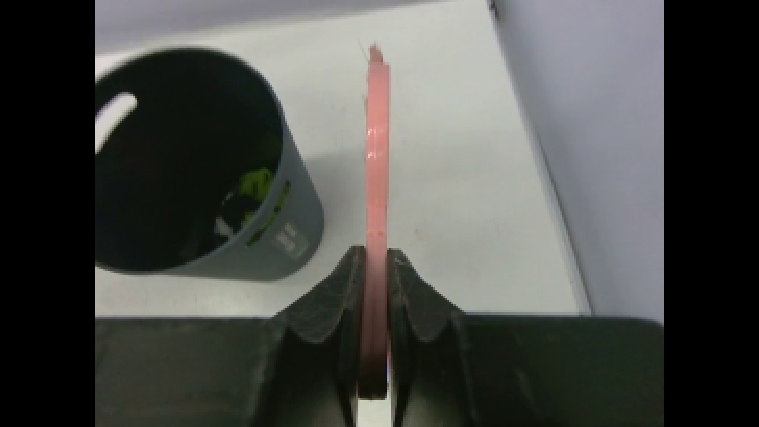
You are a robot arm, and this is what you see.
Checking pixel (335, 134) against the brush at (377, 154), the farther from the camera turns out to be pixel (335, 134).
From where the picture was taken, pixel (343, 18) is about 61.1 centimeters away.
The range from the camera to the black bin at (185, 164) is 42.6 centimeters.
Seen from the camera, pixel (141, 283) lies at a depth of 50.7 centimeters.
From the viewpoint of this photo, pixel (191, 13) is 59.9 centimeters away.
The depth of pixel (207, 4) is 58.5 centimeters.
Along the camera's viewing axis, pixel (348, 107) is 56.4 centimeters out.
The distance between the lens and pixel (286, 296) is 49.2 centimeters.
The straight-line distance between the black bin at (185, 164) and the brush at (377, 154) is 35.9 centimeters.
